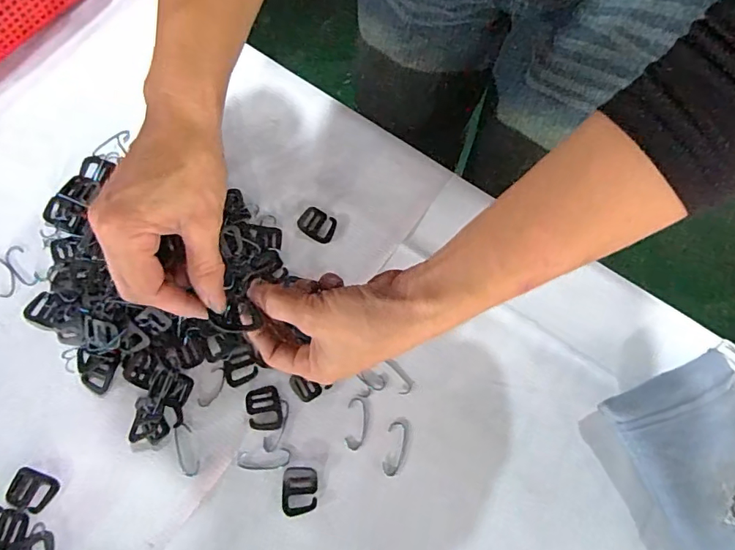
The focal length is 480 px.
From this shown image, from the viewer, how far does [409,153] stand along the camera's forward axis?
45.3 centimetres

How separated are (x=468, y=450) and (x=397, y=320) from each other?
0.540ft

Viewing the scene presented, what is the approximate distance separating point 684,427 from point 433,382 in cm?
18.0

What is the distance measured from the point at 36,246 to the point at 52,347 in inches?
3.51

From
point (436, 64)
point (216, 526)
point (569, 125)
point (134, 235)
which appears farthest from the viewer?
point (436, 64)

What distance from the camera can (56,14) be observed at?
1.595ft

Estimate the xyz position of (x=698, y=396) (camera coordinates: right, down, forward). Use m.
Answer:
(0.241, 0.089, 0.353)

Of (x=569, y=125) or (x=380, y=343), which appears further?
(x=569, y=125)

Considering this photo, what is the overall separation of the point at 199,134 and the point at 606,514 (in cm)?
38.0

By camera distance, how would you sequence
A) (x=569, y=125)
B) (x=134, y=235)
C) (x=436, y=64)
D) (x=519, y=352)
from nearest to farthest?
1. (x=134, y=235)
2. (x=519, y=352)
3. (x=569, y=125)
4. (x=436, y=64)

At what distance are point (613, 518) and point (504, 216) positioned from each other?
0.257 metres

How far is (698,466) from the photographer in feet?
1.114

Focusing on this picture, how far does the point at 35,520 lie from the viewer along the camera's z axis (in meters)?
0.342

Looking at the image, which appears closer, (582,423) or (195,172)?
(195,172)

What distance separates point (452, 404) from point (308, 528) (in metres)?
0.140

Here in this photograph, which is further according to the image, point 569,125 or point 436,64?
point 436,64

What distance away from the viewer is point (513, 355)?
0.393 metres

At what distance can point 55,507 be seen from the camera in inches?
13.65

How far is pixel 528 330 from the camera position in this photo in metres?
0.401

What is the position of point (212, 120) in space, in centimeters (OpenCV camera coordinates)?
(-8.5, -8.5, 26.7)

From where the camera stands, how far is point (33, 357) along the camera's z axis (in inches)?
15.18

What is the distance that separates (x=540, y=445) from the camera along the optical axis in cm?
37.2

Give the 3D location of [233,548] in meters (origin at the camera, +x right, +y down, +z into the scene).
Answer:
(-0.095, 0.194, 0.343)
